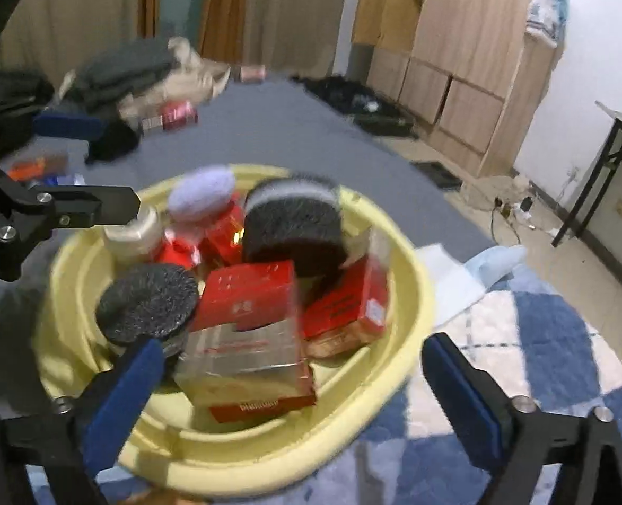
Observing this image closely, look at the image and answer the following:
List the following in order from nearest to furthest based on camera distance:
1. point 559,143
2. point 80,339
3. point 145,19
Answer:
1. point 80,339
2. point 145,19
3. point 559,143

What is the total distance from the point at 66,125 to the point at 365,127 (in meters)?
1.628

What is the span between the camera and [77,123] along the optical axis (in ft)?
0.549

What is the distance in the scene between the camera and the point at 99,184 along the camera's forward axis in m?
0.315

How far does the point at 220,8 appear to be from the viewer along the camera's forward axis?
1.317m

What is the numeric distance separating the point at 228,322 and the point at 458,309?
0.618ft

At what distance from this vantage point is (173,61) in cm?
46.4

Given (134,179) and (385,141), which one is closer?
(134,179)

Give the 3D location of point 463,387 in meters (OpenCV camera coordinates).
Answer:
(0.046, 0.040, 0.084)

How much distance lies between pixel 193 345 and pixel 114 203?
79mm

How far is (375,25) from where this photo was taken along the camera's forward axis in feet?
5.658

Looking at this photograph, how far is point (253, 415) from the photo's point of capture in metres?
0.152

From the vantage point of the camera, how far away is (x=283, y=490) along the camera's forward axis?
152 millimetres

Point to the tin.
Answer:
[133, 230]

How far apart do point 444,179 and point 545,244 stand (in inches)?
22.76

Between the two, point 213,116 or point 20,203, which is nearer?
point 20,203

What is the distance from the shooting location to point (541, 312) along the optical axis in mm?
251

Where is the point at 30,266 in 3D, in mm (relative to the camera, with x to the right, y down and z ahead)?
(-260, 15, 222)

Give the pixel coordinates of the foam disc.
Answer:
(148, 303)

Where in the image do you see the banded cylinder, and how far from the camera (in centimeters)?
[294,226], 18.7 centimeters

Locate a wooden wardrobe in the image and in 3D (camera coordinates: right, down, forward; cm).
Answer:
(461,14), at (82.3, -124.6, 125.7)
